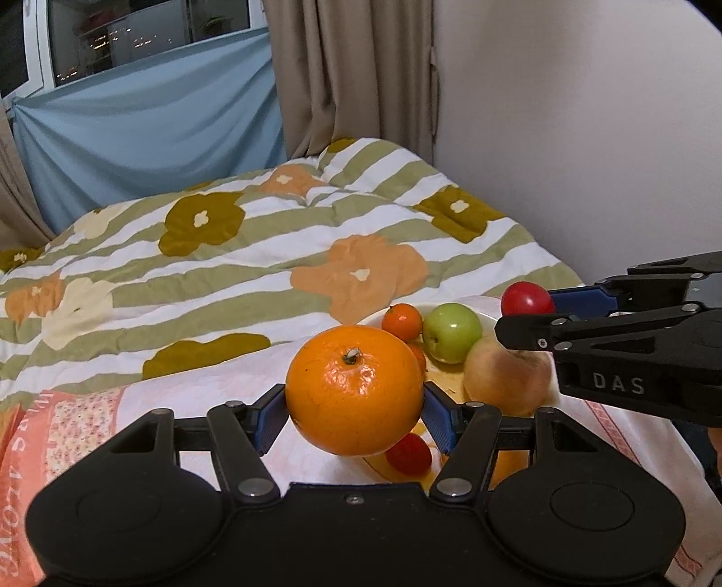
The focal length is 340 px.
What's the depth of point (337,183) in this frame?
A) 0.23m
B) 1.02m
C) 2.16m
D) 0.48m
B
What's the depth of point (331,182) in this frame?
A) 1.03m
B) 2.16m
A
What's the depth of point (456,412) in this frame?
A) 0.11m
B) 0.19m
A
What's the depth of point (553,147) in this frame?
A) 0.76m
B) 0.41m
A
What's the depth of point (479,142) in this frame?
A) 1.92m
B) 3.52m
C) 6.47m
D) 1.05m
D
